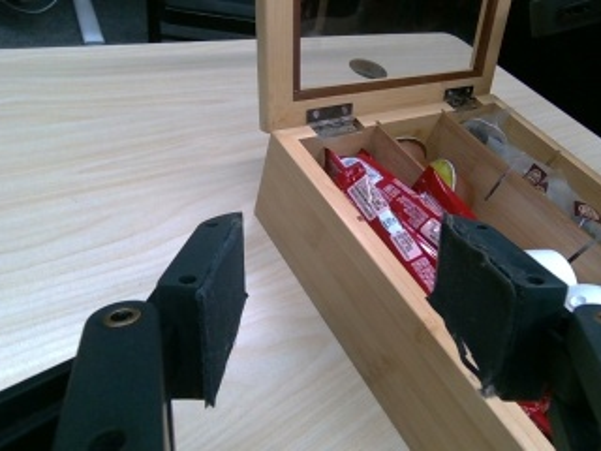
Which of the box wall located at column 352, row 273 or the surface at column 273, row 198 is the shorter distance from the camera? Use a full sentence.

Of the box wall located at column 352, row 273 and the surface at column 273, row 198, the one in front from the camera's view is the box wall located at column 352, row 273.

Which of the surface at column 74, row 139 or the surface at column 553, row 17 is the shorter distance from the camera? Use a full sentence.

Of the surface at column 74, row 139 and the surface at column 553, row 17, the one in front from the camera's view is the surface at column 553, row 17.

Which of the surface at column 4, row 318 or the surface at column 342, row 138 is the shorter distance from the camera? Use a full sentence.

Of the surface at column 4, row 318 and the surface at column 342, row 138, the one in front from the camera's view is the surface at column 4, row 318.

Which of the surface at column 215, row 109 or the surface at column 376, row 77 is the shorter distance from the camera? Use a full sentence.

Of the surface at column 215, row 109 and the surface at column 376, row 77, the one in front from the camera's view is the surface at column 376, row 77.

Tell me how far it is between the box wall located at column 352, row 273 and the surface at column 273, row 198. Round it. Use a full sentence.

From the box wall located at column 352, row 273 to the surface at column 273, row 198 it is 8 centimetres.

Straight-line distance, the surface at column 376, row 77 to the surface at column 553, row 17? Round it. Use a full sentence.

Between the surface at column 376, row 77 and the surface at column 553, row 17, the distance is 12 centimetres.

